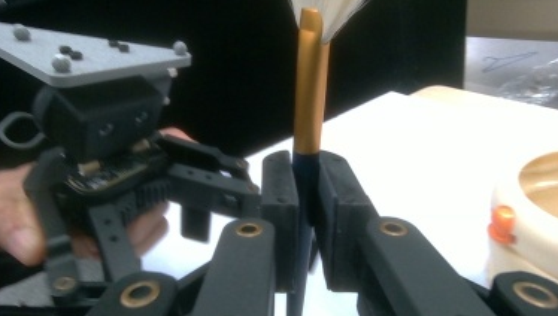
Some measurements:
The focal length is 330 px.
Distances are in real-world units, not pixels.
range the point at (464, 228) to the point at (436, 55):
114 cm
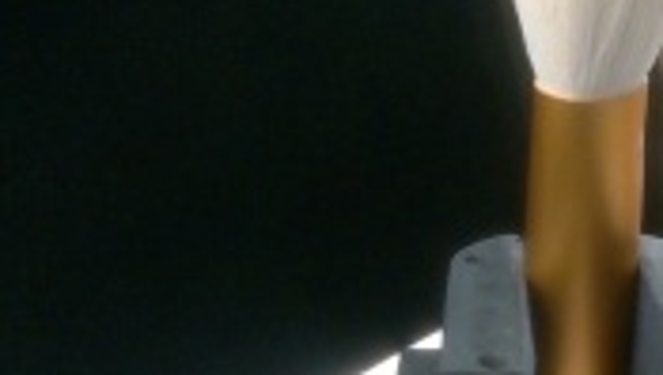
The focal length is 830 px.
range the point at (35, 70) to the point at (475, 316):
107 cm
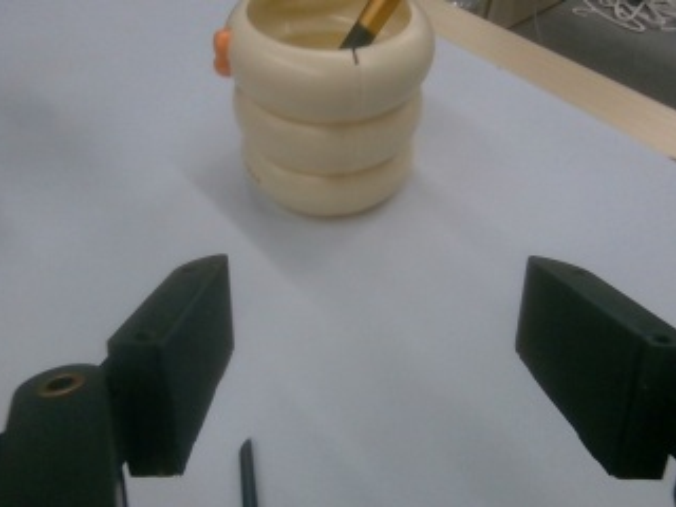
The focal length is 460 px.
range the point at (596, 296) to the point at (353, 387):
14 cm
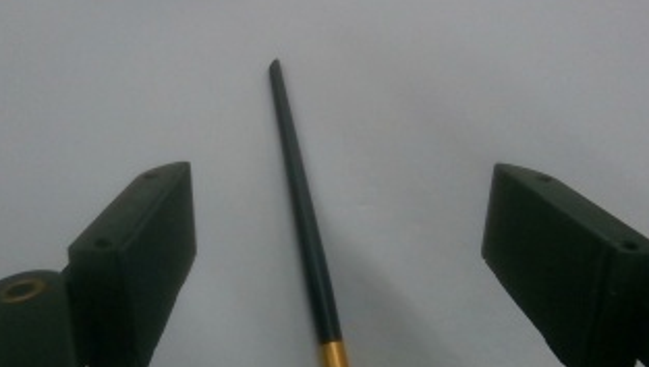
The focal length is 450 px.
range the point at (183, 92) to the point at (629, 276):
15 cm
